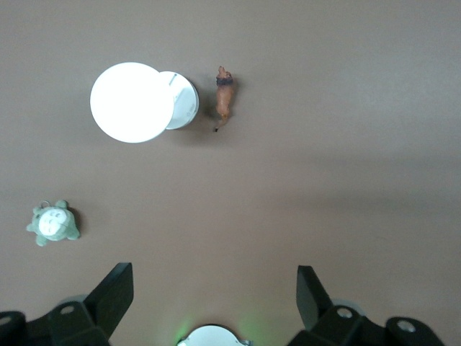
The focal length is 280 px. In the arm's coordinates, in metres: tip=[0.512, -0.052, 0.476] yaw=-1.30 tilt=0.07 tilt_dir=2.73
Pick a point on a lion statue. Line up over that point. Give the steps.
Lion statue: at (224, 101)
Going straight down, the gripper lands at: (238, 172)
Error right in the image ≈ -0.022 m
Error up in the image ≈ 0.151 m
Image right, in the arm's axes = (cos(yaw), sin(yaw)) = (cos(-1.30), sin(-1.30)) = (0.267, -0.964)
Image up, in the arm's axes = (-sin(yaw), cos(yaw)) = (0.964, 0.267)
Move = error right · image right + error up · image up = -0.022 · (0.267, -0.964) + 0.151 · (0.964, 0.267) = (0.140, 0.062) m
New position = tip + move = (0.512, -0.052) + (0.140, 0.062) = (0.652, 0.010) m
Length of the move = √(0.140² + 0.062²) = 0.153 m
Lined up already (within 0.02 m)? 0.153 ≥ 0.02, so no
